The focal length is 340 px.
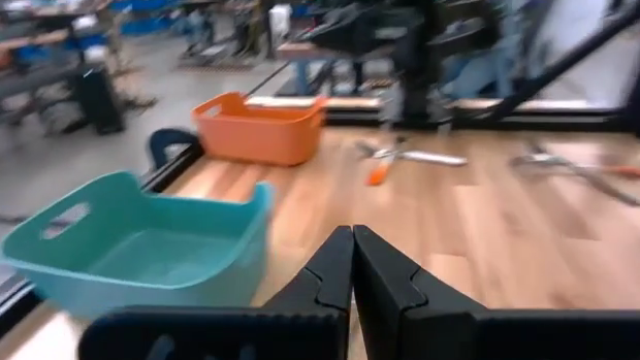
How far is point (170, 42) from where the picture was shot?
5.192 metres

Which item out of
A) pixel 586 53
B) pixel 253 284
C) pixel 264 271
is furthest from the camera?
pixel 586 53

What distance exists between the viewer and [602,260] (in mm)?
321

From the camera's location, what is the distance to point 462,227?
378 mm

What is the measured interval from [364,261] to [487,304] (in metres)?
0.258

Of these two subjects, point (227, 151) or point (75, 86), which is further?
point (75, 86)

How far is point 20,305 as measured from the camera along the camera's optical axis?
299 mm

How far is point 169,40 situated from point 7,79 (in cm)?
265.3

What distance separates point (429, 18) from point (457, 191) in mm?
282

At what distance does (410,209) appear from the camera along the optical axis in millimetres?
414

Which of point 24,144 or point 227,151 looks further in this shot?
point 24,144

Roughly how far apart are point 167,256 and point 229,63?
17.542 ft

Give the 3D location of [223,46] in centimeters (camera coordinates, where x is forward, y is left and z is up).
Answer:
(524.6, 150.8, 207.9)

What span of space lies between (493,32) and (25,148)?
12.273 feet

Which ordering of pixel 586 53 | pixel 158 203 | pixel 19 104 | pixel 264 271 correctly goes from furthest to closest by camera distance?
1. pixel 19 104
2. pixel 586 53
3. pixel 158 203
4. pixel 264 271

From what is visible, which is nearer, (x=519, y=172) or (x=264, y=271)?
(x=264, y=271)

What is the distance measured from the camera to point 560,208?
39.6cm

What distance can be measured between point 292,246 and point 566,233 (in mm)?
299

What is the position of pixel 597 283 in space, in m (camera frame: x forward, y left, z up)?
(0.297, -0.252, -0.094)

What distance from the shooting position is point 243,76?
14.931 ft

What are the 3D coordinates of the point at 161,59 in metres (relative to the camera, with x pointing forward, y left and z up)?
(5.139, 2.428, 1.849)

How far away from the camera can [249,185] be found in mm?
489

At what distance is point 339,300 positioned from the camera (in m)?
0.060
